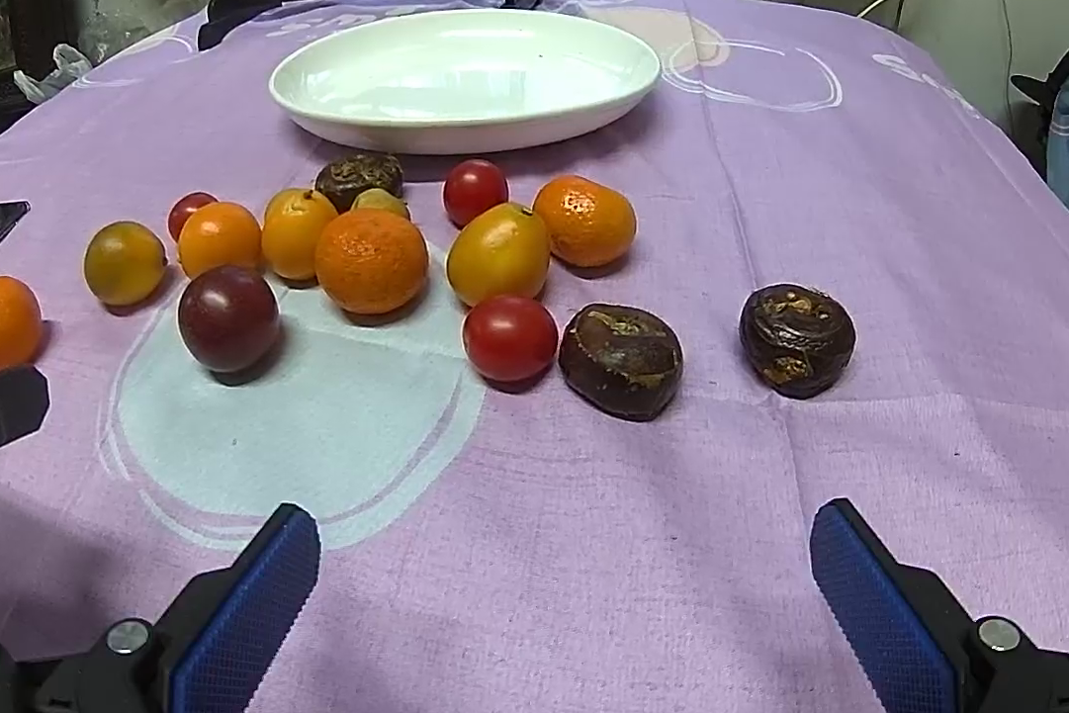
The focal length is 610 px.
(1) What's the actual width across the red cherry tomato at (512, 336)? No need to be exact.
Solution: approximately 31 millimetres
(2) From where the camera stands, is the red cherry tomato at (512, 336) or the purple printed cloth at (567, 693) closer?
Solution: the purple printed cloth
